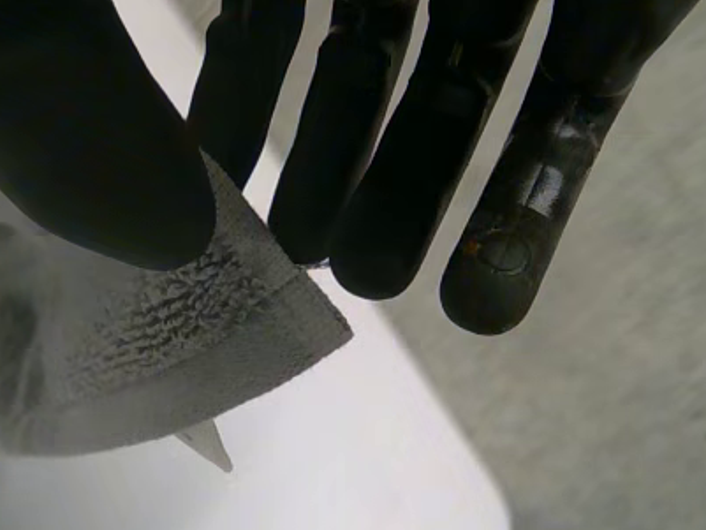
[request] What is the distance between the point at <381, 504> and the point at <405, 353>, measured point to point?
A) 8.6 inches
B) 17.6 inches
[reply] A) 8.6 inches
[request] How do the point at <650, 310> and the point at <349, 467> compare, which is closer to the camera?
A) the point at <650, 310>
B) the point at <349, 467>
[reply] B) the point at <349, 467>
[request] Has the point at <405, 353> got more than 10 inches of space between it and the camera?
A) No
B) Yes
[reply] B) Yes
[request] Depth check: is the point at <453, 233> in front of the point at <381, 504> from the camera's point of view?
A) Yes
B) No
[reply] B) No
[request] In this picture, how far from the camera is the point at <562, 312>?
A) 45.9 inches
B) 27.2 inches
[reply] B) 27.2 inches
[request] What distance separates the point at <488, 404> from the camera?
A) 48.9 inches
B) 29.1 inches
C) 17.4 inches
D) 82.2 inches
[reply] B) 29.1 inches
